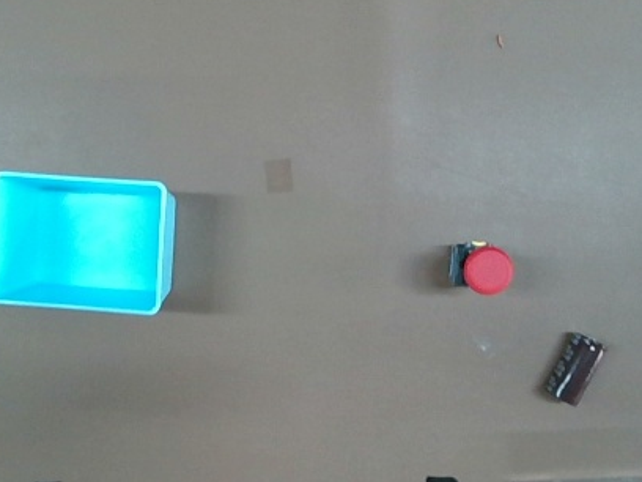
The red button — depth?
[A] 48 centimetres
[B] 96 centimetres
[C] 24 centimetres
Answer:
[A]
Is the red button small enough across to fit a 2 centimetres opening?
[A] No
[B] Yes
Answer:
[A]
